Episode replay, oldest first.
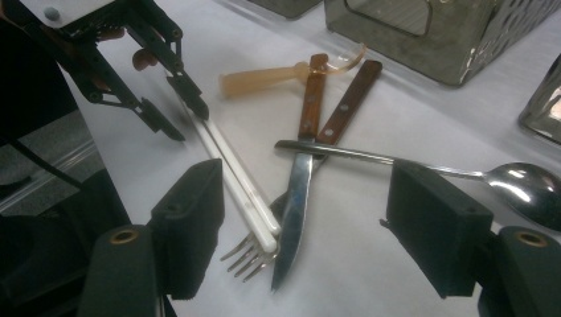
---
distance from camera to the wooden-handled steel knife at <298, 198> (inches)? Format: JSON {"result_in": 7.2}
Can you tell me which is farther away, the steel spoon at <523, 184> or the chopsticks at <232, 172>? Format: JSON {"result": "chopsticks"}
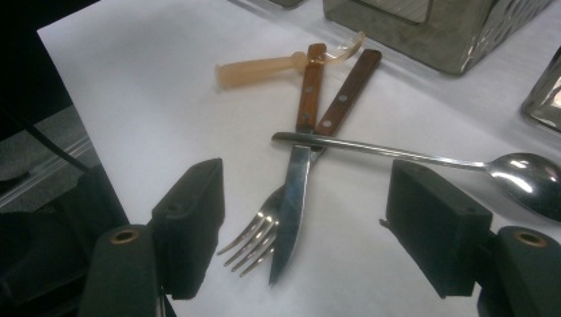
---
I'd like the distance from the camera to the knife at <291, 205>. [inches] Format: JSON {"result_in": 6.9}
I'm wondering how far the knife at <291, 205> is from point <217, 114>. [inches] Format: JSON {"result_in": 4.4}
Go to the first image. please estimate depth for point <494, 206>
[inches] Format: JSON {"result_in": 6.5}
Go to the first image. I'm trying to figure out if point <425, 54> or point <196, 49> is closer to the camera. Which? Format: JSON {"result": "point <425, 54>"}
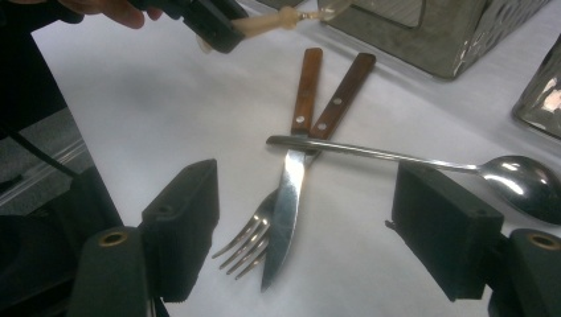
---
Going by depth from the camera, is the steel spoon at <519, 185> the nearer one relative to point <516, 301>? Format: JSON {"result": false}
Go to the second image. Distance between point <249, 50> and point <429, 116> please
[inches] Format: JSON {"result_in": 7.1}
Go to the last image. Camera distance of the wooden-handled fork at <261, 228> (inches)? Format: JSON {"result_in": 6.9}
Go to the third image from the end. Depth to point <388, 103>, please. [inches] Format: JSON {"result_in": 8.9}
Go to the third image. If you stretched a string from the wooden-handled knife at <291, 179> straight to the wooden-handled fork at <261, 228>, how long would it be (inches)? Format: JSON {"result_in": 1.5}
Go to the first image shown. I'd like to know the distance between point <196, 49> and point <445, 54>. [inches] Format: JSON {"result_in": 9.8}
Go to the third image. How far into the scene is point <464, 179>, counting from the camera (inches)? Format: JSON {"result_in": 6.8}
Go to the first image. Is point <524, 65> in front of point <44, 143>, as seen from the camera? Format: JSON {"result": true}
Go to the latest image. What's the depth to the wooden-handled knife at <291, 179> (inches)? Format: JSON {"result_in": 7.4}
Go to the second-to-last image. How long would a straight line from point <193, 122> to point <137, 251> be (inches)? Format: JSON {"result_in": 7.7}
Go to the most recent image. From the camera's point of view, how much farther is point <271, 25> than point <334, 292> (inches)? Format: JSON {"result_in": 2.2}
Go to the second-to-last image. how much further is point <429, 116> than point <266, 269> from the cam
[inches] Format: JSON {"result_in": 1.5}
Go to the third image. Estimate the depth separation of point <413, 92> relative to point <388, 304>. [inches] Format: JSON {"result_in": 3.0}
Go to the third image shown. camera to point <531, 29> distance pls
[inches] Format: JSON {"result_in": 9.3}
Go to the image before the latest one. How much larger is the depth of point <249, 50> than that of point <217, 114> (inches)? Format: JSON {"result_in": 1.7}
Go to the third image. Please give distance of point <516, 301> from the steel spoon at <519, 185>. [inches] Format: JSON {"result_in": 4.9}
